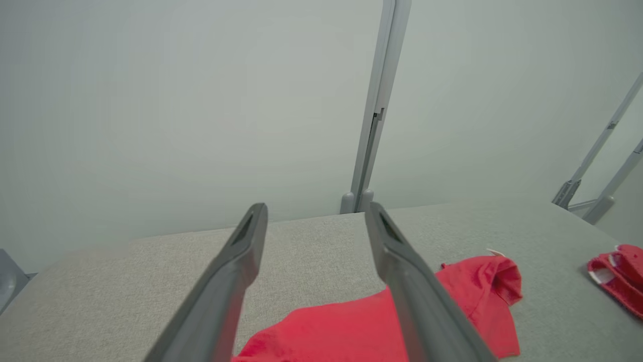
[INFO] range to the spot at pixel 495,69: 0.675 m.
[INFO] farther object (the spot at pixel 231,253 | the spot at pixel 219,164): The spot at pixel 219,164.
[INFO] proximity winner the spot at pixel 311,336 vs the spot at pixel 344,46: The spot at pixel 311,336.
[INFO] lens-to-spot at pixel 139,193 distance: 0.554 m.
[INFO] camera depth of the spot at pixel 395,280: 0.072 m.
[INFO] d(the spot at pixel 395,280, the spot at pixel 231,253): 0.050 m.
